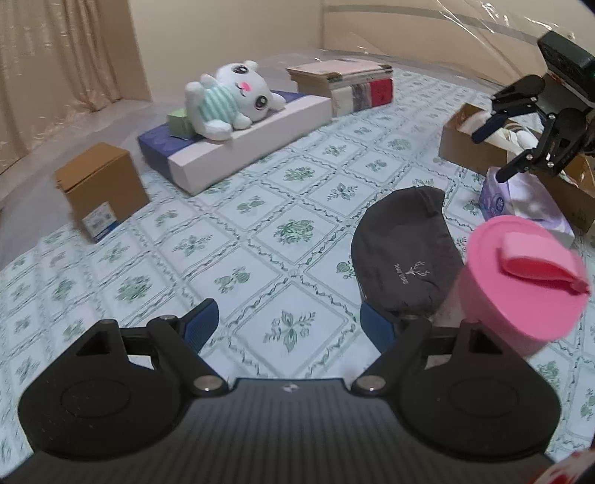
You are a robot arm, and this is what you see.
Say the depth of point x=296, y=80.
1: 1.15 m
2: 0.65 m
=> 2
Checking: how far is point x=95, y=352 from my camera right now?
1: 0.04 m
2: 0.07 m
=> 2
For this image, determine the depth of point x=205, y=122.
1: 0.29 m
2: 0.41 m
3: 0.59 m
=> 2
Give me the depth of point x=460, y=361.
1: 0.02 m
2: 0.06 m
3: 0.01 m
4: 0.03 m
=> 2
Point x=145, y=72 vs point x=316, y=181, which is nearer the lens?
1: point x=316, y=181
2: point x=145, y=72
=> 1
How far does the camera sit from point x=257, y=42?
1: 0.60 m
2: 2.55 m
3: 1.24 m
=> 3
Tell me how far it is between point x=296, y=80 and point x=145, y=72.
1: 0.79 m
2: 0.55 m
=> 1
